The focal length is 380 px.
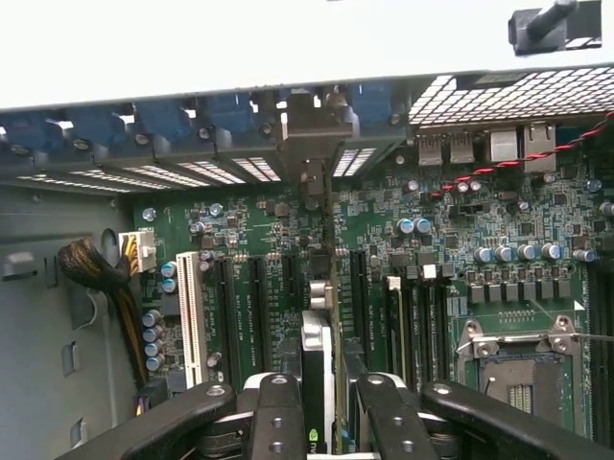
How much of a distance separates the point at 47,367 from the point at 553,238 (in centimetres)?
27.6

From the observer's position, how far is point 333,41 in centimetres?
7.8

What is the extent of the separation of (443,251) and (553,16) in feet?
0.546

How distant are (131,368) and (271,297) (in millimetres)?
96

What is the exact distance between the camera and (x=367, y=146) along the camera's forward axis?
0.130 meters

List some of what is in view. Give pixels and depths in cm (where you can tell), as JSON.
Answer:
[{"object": "gpu", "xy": [319, 382]}, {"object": "empty CPU socket", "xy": [517, 369], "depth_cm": 22.8}]

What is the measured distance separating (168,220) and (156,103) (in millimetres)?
136

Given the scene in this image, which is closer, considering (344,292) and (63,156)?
(63,156)

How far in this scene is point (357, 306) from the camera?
22.7 cm

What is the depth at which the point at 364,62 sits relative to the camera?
0.078 m

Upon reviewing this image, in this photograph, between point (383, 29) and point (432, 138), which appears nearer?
point (383, 29)

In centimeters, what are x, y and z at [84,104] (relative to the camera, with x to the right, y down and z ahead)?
(-4.8, -2.8, 8.1)

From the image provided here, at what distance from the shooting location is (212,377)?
233 mm

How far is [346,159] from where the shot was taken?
0.157 meters

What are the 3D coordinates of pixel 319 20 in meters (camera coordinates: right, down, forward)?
(0.003, -0.044, 0.077)

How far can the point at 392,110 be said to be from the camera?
0.391 feet

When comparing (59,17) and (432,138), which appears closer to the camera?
(59,17)

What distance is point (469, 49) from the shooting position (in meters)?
0.078
